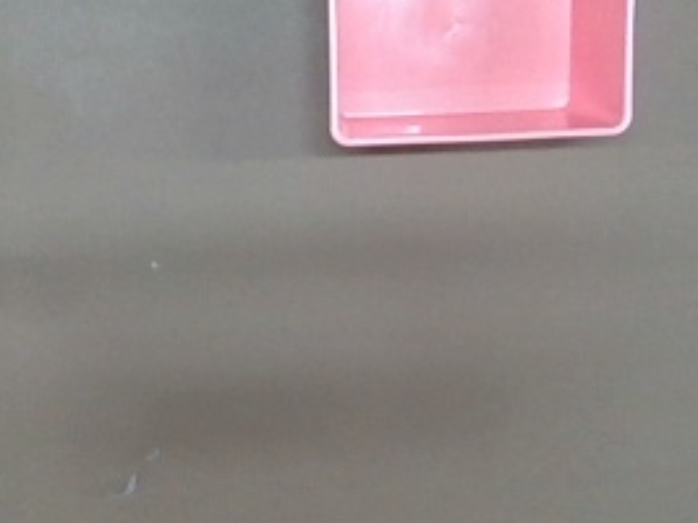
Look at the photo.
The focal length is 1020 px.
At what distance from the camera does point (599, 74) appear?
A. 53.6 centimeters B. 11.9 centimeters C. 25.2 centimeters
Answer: A. 53.6 centimeters
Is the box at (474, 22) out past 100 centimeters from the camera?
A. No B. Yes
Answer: A. No
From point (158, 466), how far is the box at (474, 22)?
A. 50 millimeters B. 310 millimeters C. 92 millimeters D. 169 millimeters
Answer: B. 310 millimeters
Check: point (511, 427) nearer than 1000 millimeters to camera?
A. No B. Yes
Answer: B. Yes
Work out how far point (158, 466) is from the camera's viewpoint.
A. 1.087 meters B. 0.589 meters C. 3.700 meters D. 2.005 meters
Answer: B. 0.589 meters
